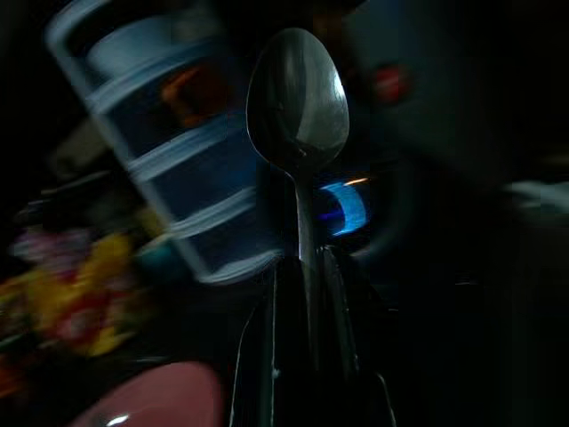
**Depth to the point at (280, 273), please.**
Estimated at 91mm.

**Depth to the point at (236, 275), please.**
Estimated at 499mm.

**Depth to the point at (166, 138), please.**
Estimated at 460mm.

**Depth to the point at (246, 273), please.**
Estimated at 497mm.

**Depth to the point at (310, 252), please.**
Estimated at 103mm.

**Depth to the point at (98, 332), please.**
Estimated at 556mm.

